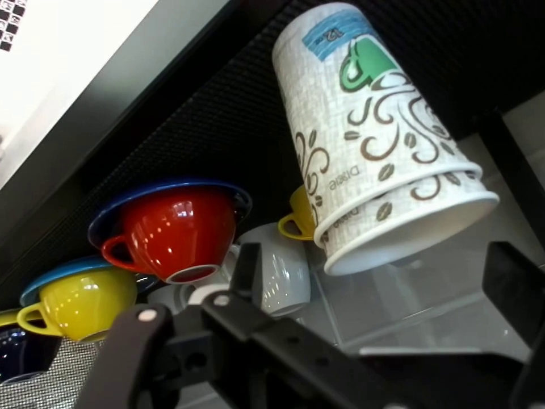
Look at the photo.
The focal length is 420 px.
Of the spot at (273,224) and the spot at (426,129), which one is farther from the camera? the spot at (273,224)
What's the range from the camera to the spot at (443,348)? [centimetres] 43.9cm
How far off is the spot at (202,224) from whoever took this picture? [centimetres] 32.9cm
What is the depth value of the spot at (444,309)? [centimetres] 44.2cm
